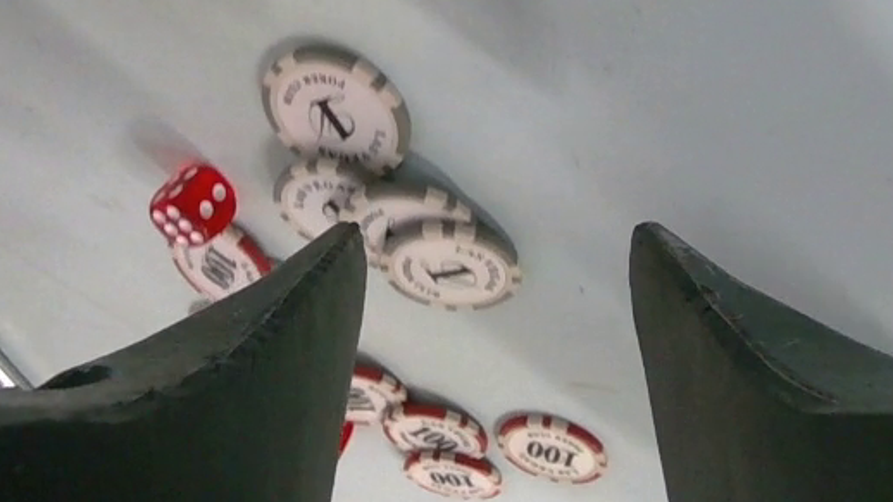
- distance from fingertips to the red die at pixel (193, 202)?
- Distance is 10.6 centimeters.
